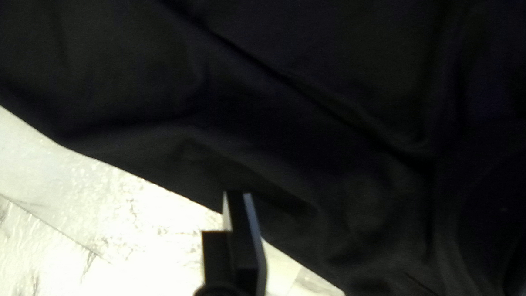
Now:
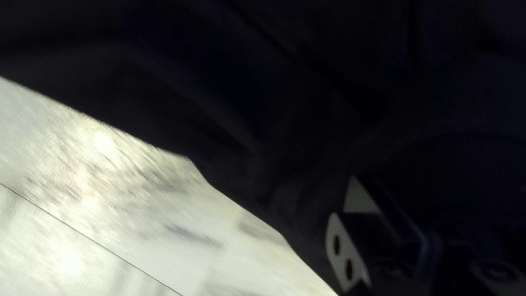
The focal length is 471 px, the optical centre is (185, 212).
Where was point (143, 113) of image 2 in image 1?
[202, 183]
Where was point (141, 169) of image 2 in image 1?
[204, 230]
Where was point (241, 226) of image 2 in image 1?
[300, 281]
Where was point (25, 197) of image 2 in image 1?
[100, 255]
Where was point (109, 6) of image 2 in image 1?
[170, 93]
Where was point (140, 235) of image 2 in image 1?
hidden
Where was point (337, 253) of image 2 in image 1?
on the gripper
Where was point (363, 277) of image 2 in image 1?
on the gripper
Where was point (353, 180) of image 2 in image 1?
moved
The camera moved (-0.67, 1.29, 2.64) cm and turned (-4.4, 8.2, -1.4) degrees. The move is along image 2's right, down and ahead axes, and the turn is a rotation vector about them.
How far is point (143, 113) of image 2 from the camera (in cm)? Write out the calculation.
Match in image 1: (202, 183)
Lens distortion: small
Without the rotation = (202, 183) rotated by (4.4, -8.2, 1.4) degrees = (135, 146)
Parallax in y = 146 - 113 = 33 px
Pixels from centre = 146 - 212 = -66 px
Depth = (focal length × move down - pixels from centre × move ahead) / parallax = (471 × 1.29 - (-66) × 2.64) / 33 = (607.59 - (-174.24)) / 33 = 781.83 / 33 = 23.7 cm
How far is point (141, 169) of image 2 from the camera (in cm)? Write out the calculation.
Match in image 1: (204, 230)
Lens distortion: small
Without the rotation = (204, 230) rotated by (4.4, -8.2, 1.4) degrees = (136, 193)
Parallax in y = 193 - 169 = 24 px
Pixels from centre = 193 - 212 = -19 px
Depth = (focal length × move down - pixels from centre × move ahead) / parallax = (471 × 1.29 - (-19) × 2.64) / 24 = (607.59 - (-50.16)) / 24 = 657.75 / 24 = 27.4 cm
